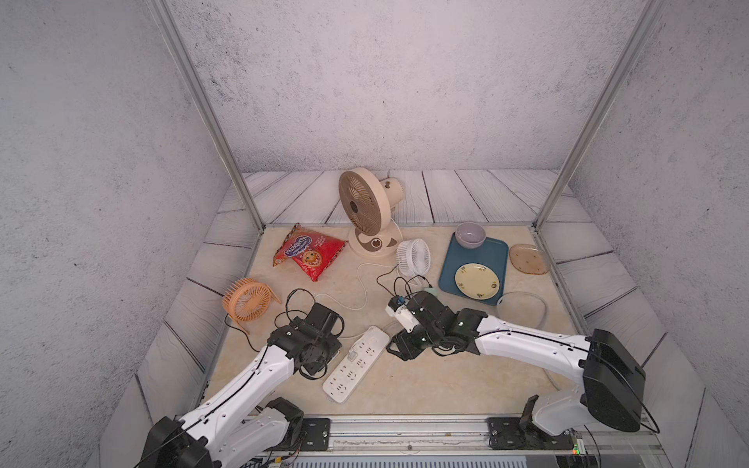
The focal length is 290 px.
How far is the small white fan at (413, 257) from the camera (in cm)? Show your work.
Real size ≈ 14.1 cm
Edge pixels: (397, 246), (429, 268)
Size in pixels = √((429 - 397)² + (268 - 246)²) = 39 px
Depth = focal length × real size / size in pixels = 290 × 14.1 / 39 = 104.8 cm
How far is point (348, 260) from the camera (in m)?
1.12
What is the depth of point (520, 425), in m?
0.67
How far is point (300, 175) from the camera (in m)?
1.10
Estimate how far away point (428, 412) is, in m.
0.79
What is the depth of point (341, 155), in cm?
103.5
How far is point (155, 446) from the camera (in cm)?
39.9
